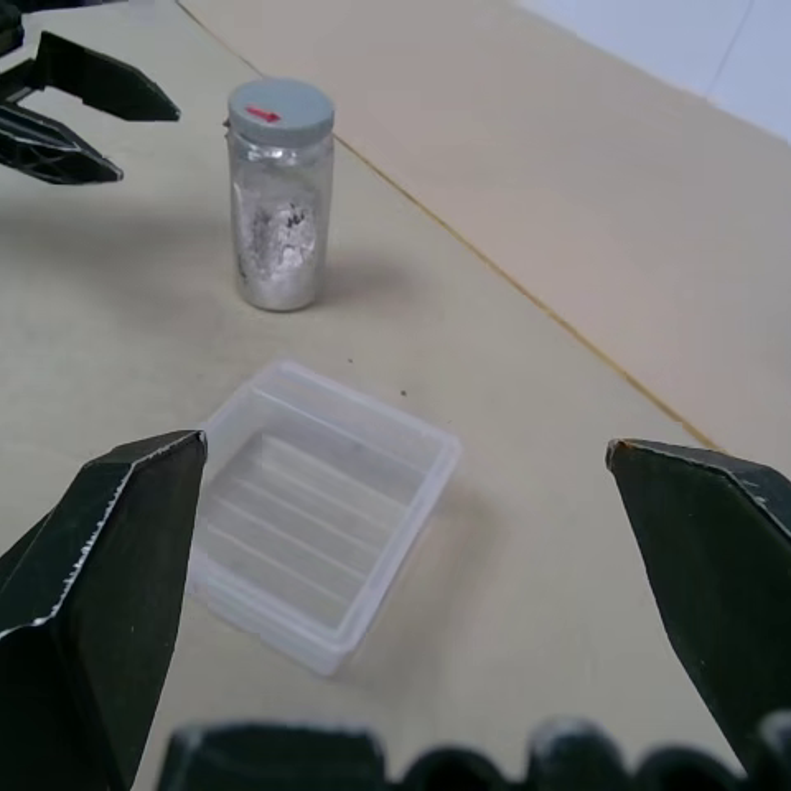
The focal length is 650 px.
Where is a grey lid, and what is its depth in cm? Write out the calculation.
Pixel: (272, 111)
Edge pixels: (229, 112), (333, 112)
Apparent size = 333 − 229 = 104 px
Physical size ≈ 4.8 cm
Distance from the camera = focal length × physical size / apparent size = 650 × 4.8 / 104 = 30.0 cm
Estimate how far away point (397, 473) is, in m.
0.300
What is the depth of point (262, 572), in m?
0.259
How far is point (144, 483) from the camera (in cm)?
7.6
